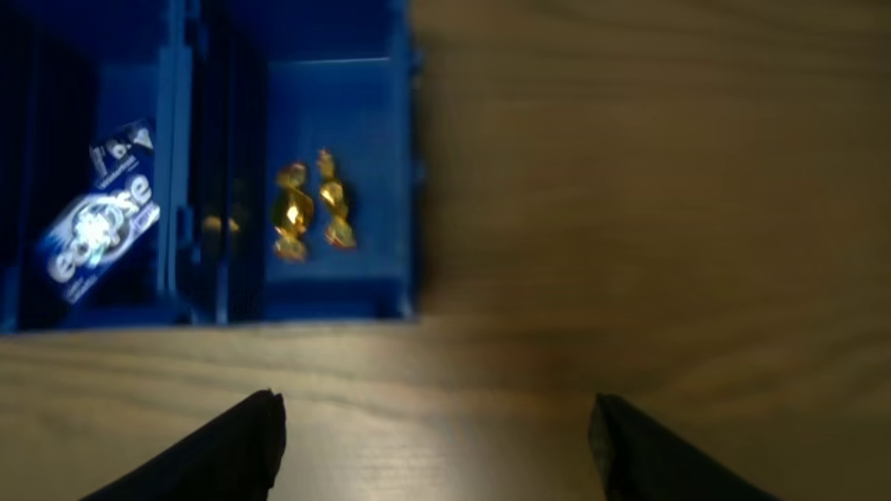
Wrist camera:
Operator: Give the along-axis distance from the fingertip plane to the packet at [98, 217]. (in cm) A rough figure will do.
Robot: 12 cm ahead.
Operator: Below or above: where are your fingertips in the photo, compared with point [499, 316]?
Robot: In the photo, the fingertips are below point [499, 316].
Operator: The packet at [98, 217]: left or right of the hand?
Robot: I'm going with left.
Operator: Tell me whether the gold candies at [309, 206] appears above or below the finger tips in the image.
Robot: The gold candies at [309, 206] appears above the finger tips in the image.
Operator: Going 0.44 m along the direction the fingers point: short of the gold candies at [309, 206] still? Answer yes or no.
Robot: No
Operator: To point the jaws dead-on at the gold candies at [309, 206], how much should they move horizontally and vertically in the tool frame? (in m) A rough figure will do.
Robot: It's 0.08 m to the left and 0.03 m down in the gripper's frame.
